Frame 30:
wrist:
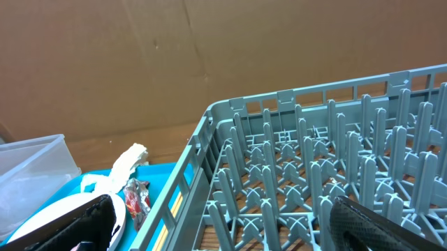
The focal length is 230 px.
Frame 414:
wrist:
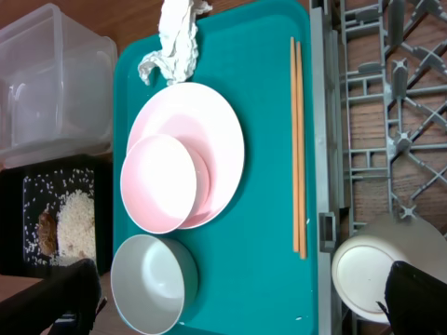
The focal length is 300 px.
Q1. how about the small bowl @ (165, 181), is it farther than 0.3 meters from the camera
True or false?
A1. True

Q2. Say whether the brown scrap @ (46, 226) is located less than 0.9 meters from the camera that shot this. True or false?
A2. True

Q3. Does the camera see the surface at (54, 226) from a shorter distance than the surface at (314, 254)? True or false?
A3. False

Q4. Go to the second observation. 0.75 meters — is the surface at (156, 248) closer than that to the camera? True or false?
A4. True

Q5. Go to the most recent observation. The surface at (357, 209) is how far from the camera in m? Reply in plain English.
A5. Close to 0.296 meters.

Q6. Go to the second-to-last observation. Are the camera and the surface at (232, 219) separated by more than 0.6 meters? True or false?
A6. False

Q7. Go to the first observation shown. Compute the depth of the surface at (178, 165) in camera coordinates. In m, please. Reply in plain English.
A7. Roughly 0.286 meters from the viewpoint.

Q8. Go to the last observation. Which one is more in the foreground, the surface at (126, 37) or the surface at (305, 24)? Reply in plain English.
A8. The surface at (305, 24).

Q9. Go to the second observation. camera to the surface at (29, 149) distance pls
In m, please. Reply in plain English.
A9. The surface at (29, 149) sits about 0.455 meters away.

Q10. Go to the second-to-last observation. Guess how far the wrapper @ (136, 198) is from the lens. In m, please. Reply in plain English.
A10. That's 0.335 meters.

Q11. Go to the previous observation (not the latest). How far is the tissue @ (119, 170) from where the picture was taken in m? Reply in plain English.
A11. The tissue @ (119, 170) sits about 0.454 meters away.

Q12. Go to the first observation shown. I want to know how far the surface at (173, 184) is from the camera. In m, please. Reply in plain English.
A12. Approximately 0.258 meters.

